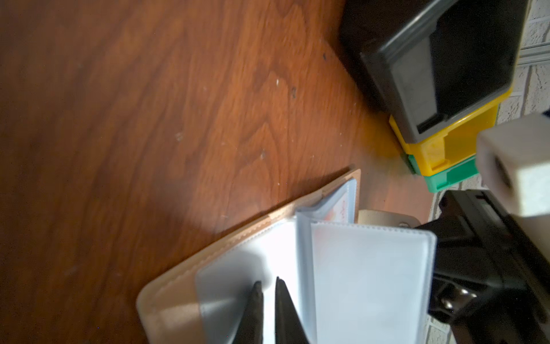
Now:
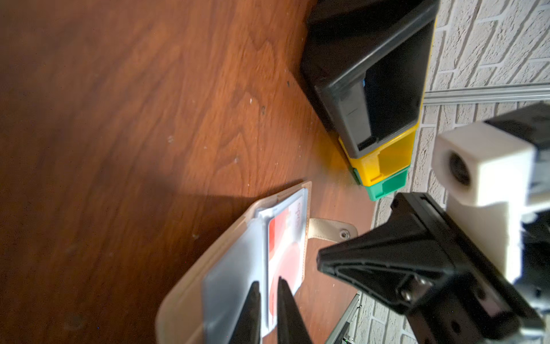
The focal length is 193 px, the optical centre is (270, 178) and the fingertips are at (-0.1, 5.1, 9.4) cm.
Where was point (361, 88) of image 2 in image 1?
[426, 49]
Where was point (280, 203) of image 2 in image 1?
[325, 200]
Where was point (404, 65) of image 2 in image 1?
[491, 9]
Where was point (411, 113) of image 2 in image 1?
[498, 77]
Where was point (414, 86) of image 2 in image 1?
[506, 39]
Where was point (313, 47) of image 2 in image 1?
[357, 4]
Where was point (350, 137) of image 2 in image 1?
[407, 116]
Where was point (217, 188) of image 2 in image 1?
[240, 190]
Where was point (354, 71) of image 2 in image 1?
[417, 24]
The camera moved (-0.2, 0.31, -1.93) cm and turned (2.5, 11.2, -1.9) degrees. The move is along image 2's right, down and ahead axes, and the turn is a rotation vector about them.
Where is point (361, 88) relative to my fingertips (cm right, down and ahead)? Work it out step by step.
In image 1: (426, 49)
Lens distortion: small
With the camera's turn undone = (426, 49) rotated by (-2.5, -11.2, 1.9) degrees = (372, 79)
Shift in x = 372 - 361 = 11 px
Pixels from centre = 372 - 270 = 102 px
Depth = (focal length * move right - pixels from centre * move ahead) / shift = (193 * (-0.2) - 102 * (-1.93)) / 11 = (-38.6 - (-196.86)) / 11 = 158.26 / 11 = 14.4 cm
Right of the camera: about 6.9 cm
Down from the camera: about -6.3 cm
Offset = (right, down, depth) - fingertips = (6.9, -6.3, 14.4) - (-0.1, 5.1, 9.4) = (7.0, -11.4, 5.0) cm
Between the fingers? no
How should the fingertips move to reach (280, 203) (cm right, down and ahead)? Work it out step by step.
In image 1: (325, 200)
Lens distortion: small
With the camera's turn undone = (325, 200) rotated by (-2.5, -11.2, 1.9) degrees = (285, 209)
Shift in y = 209 - 203 = 6 px, too small to triangulate
Depth: about 13.9 cm
Right of the camera = (x - centre x) * depth / focal length = (280 - 270) * 13.9 / 193 = 0.7 cm
Down from the camera = (y - centre y) * depth / focal length = (203 - 178) * 13.9 / 193 = 1.8 cm
Offset = (right, down, depth) - fingertips = (0.7, 1.8, 13.9) - (-0.1, 5.1, 9.4) = (0.8, -3.3, 4.5) cm
Between the fingers? no
